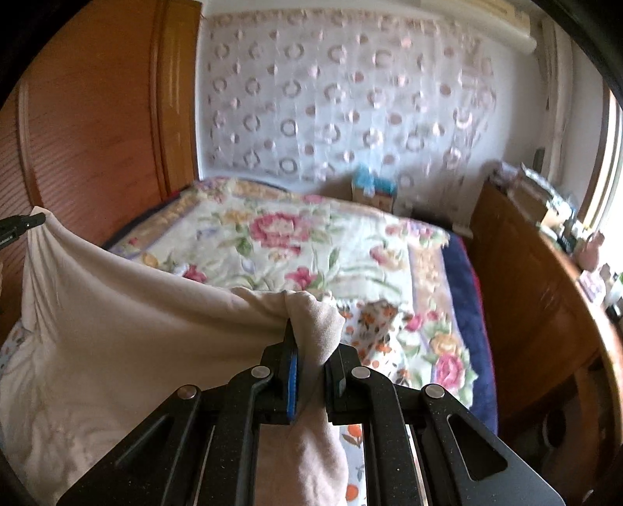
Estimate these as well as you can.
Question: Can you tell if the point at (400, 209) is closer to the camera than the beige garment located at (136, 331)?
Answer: no

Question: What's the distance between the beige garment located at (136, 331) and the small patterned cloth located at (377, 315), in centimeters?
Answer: 60.7 cm

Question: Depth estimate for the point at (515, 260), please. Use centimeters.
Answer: 98.6 cm

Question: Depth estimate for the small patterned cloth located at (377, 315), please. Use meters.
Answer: 0.650 m

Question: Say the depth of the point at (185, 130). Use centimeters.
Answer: 159.7 cm

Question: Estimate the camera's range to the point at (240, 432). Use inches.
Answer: 2.0 in

